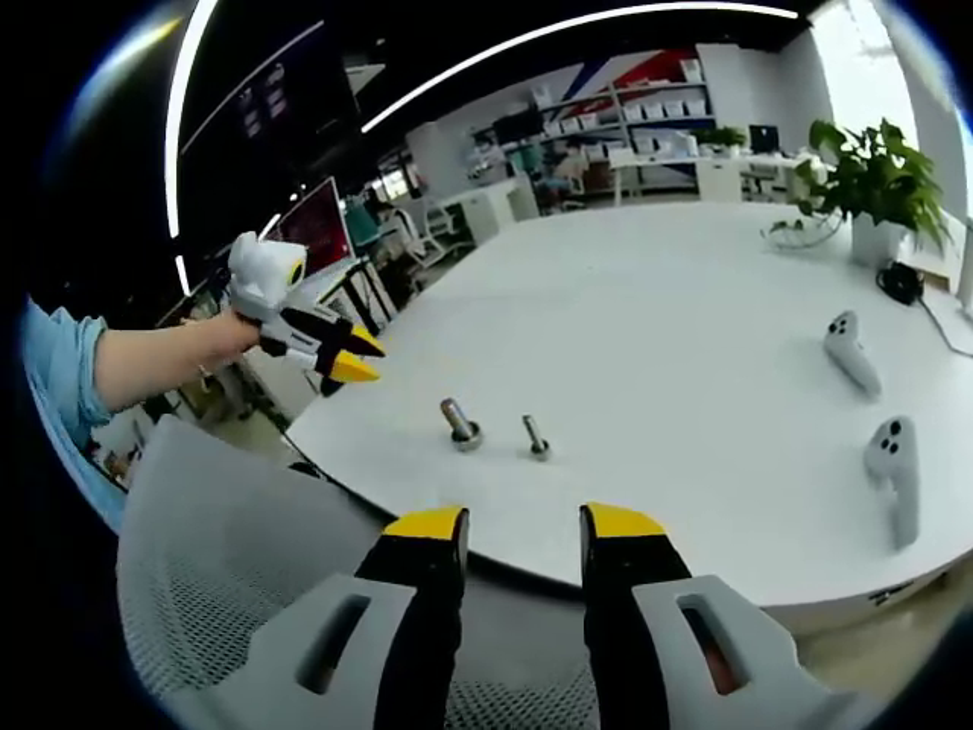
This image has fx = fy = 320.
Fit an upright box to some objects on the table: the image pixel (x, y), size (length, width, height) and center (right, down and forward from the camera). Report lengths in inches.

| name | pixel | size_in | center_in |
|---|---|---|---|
| metal bolt | [465, 434] | [1.3, 0.9, 2.1] | [-1.2, 2.9, 14.5] |

